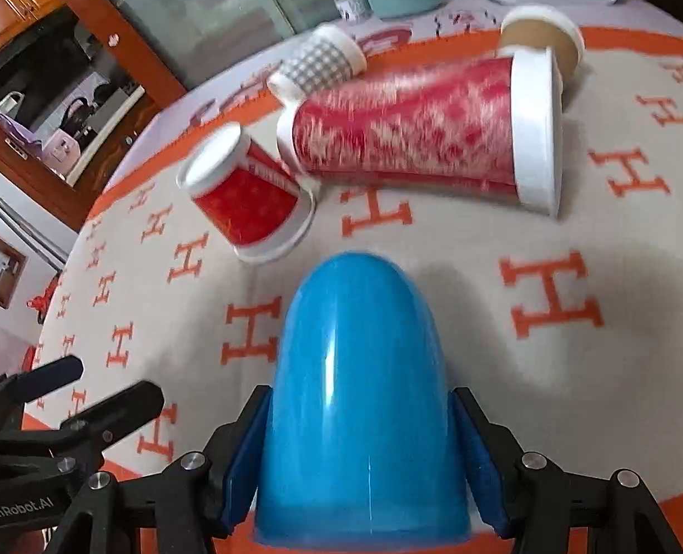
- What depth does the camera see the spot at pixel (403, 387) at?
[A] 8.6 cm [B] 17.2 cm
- A
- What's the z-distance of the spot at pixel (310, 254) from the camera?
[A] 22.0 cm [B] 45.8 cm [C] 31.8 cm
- A
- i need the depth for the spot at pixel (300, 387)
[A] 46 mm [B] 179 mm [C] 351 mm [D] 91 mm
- D
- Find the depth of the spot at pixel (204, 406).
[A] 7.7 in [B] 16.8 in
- A
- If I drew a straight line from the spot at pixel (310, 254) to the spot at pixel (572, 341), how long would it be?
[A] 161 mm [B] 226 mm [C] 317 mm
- A
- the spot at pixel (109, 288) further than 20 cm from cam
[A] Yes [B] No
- A
